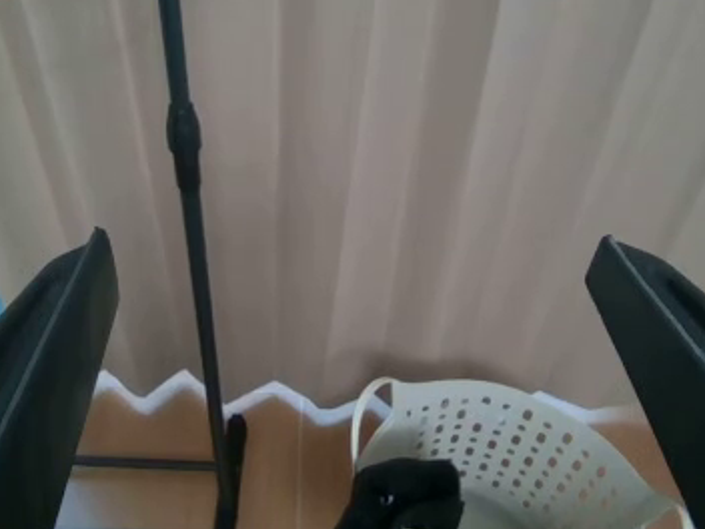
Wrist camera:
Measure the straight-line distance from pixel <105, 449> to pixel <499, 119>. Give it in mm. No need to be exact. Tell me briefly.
approx 976 millimetres

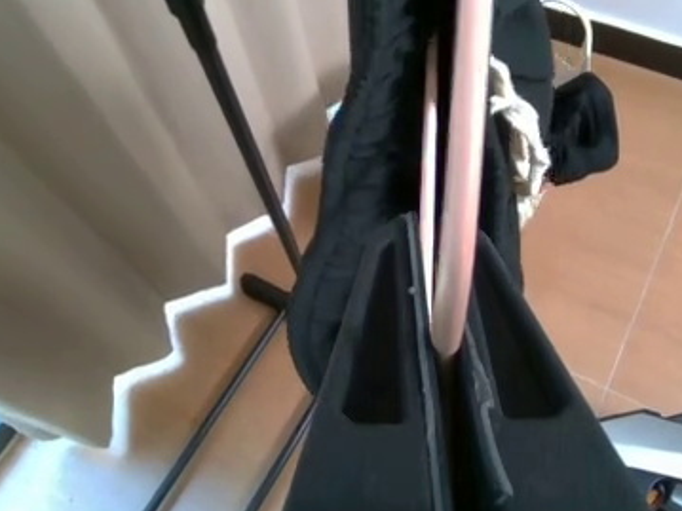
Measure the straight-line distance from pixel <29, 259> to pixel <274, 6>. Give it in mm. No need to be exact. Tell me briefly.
approx 587 millimetres

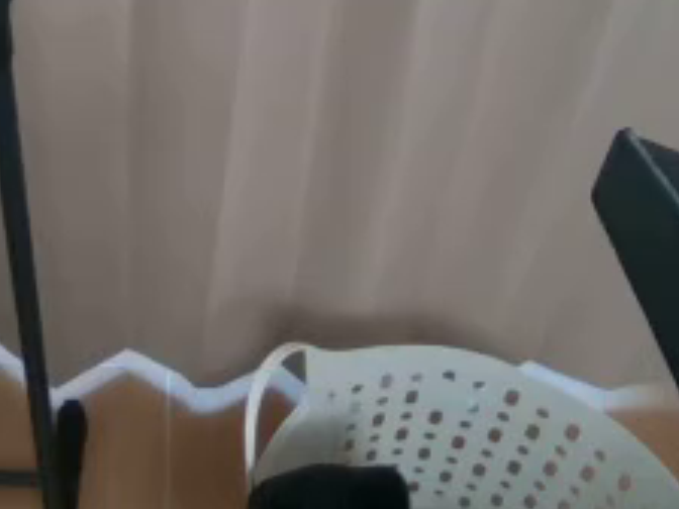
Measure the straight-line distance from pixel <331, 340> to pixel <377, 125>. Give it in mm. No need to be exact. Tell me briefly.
approx 375 millimetres

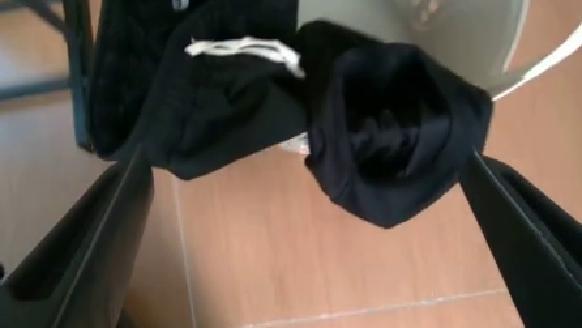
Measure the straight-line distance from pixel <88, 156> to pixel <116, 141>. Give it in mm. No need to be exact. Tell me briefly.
approx 419 millimetres

